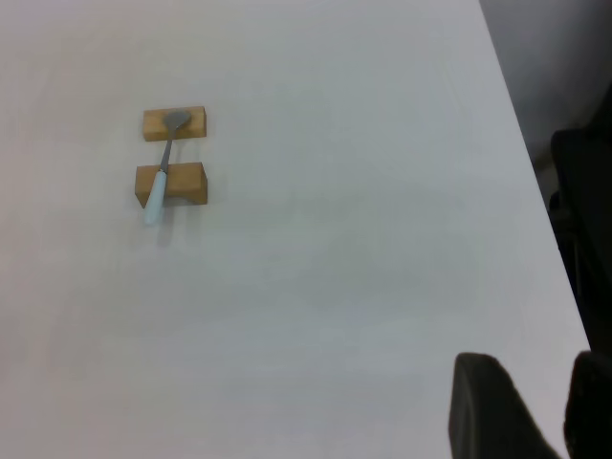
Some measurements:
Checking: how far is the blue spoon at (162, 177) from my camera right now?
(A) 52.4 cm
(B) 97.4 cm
(A) 52.4 cm
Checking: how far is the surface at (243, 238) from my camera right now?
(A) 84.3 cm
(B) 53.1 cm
(B) 53.1 cm
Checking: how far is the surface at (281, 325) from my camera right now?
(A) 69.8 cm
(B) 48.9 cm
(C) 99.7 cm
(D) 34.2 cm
(B) 48.9 cm
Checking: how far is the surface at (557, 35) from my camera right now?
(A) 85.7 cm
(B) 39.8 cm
(A) 85.7 cm
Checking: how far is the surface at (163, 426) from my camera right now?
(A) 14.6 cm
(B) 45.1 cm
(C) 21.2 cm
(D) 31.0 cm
(B) 45.1 cm
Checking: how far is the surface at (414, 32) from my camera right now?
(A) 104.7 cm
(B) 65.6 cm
(B) 65.6 cm
